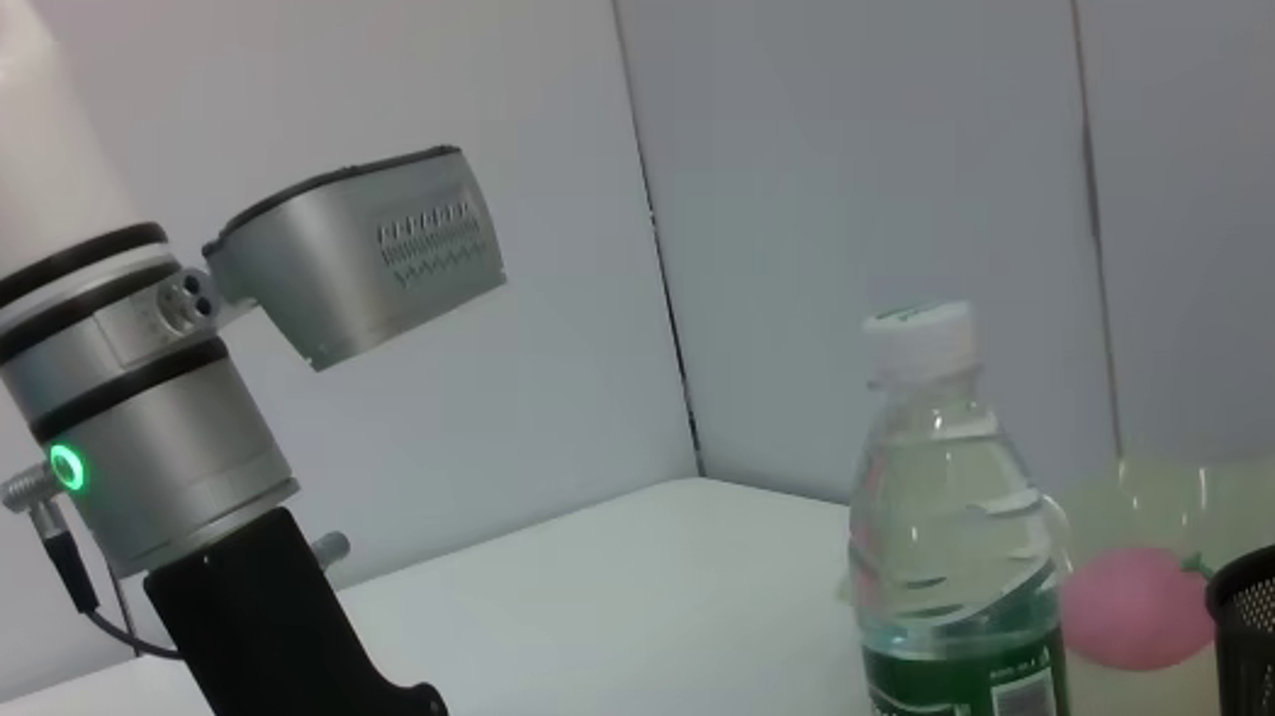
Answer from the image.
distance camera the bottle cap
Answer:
Its depth is about 41.3 centimetres.
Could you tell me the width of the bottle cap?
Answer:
2.8 centimetres or so.
